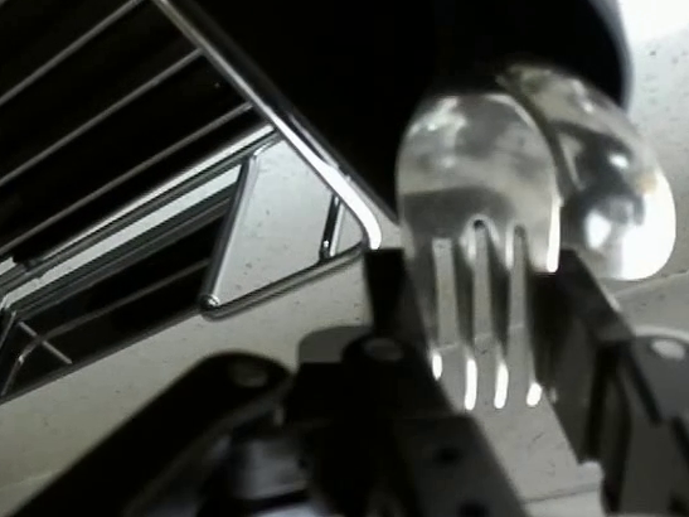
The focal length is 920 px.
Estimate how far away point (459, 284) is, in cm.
16.2
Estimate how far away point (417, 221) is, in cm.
16.5
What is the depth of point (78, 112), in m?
0.329
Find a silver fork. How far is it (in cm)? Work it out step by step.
Position in the image: (530, 179)
Endpoints: (407, 264), (670, 196)
Size in the image = sqrt((670 - 407)^2 + (264 - 196)^2) = 272 px
Physical size: about 4.7 cm
Depth = focal length * physical size / size in the image = 920 * 4.7 / 272 = 15.9 cm
